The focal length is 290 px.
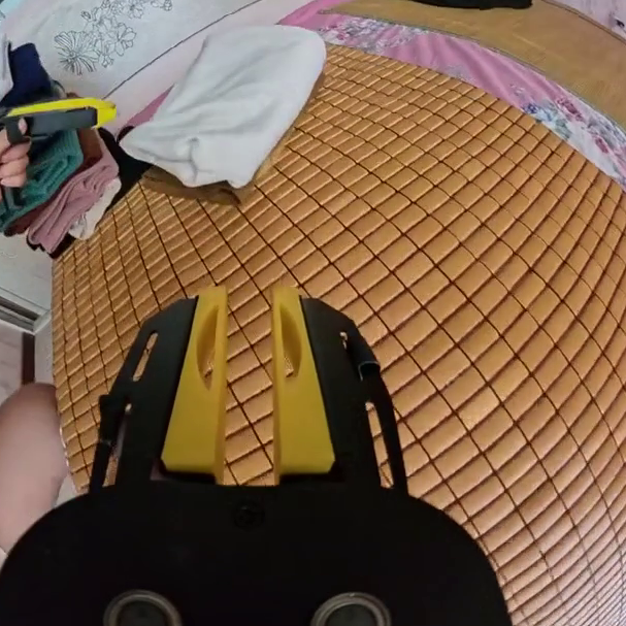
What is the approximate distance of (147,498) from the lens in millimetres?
44

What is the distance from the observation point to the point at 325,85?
318mm

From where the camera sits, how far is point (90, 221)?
301 mm

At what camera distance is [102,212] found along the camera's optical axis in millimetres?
303

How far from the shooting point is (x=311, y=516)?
0.158ft

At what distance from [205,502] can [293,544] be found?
0.02m

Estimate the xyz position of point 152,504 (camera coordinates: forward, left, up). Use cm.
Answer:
(4.3, 2.8, -3.8)

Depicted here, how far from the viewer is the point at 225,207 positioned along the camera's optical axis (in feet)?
0.85

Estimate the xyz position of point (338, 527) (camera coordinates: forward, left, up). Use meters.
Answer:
(0.047, -0.007, -0.040)

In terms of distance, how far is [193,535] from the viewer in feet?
0.13

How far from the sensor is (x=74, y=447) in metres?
0.19

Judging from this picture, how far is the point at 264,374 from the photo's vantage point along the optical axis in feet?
0.66

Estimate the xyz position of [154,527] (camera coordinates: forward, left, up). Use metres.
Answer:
(0.040, 0.026, -0.040)
